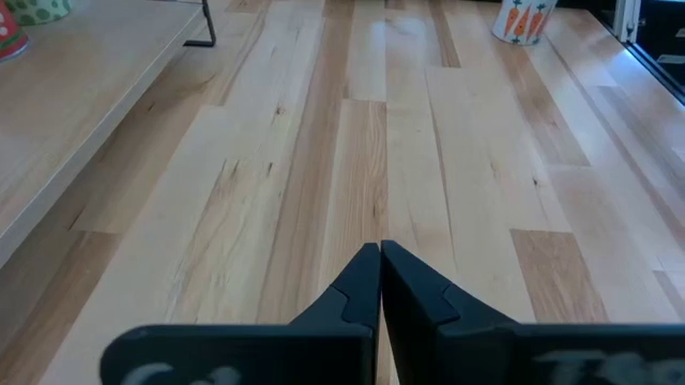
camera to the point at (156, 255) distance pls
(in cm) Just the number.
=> 22
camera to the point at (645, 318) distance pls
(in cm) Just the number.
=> 20
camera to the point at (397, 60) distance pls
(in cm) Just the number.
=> 39
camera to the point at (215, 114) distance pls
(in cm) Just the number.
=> 31
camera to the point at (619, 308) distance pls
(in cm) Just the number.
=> 21
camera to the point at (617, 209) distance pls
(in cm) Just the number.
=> 26
